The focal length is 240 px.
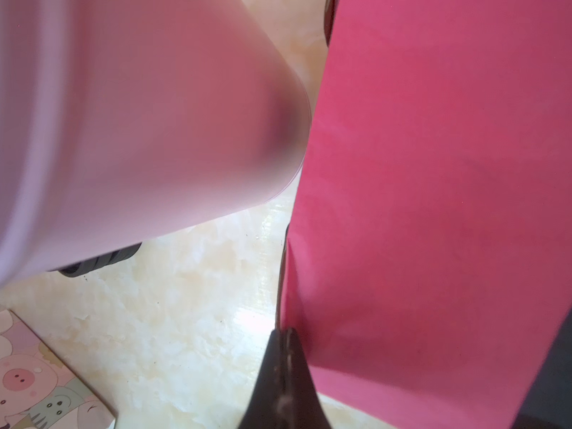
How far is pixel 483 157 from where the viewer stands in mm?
73

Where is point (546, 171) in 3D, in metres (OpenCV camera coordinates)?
(0.074, -0.011, 0.069)

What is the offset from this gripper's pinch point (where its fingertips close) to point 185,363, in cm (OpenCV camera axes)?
(-9.0, 7.8, 12.3)

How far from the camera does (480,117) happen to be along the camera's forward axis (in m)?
0.072

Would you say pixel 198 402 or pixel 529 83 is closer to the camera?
pixel 529 83

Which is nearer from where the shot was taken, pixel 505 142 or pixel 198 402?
pixel 505 142

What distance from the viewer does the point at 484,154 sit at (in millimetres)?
73

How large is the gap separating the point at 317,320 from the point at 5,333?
0.396 m

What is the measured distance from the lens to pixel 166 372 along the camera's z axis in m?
0.228

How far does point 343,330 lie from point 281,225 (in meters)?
0.087

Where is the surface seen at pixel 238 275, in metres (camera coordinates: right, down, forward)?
(-0.038, 0.045, 0.189)

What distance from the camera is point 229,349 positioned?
202 millimetres

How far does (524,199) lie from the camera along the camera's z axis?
0.237 feet

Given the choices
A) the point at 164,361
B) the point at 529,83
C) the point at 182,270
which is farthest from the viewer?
the point at 164,361

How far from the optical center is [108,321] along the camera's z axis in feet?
0.802

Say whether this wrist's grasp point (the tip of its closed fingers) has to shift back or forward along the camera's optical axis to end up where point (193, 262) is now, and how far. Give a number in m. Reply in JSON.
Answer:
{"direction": "forward", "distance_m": 0.104}

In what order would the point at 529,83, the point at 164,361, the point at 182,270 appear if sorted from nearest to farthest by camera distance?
1. the point at 529,83
2. the point at 182,270
3. the point at 164,361

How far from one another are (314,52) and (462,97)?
0.346 feet

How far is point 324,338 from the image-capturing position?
0.098 m

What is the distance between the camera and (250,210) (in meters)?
0.178

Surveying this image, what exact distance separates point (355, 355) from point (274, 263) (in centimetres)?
9.1

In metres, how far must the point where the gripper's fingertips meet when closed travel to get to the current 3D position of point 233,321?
0.113

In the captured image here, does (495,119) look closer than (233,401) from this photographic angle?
Yes

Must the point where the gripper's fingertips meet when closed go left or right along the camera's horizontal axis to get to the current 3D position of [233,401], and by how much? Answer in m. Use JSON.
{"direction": "left", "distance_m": 0.043}

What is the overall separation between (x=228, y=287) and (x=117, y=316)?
13.7 centimetres

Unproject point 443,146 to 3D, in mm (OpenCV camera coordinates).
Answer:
(49, -20, 76)
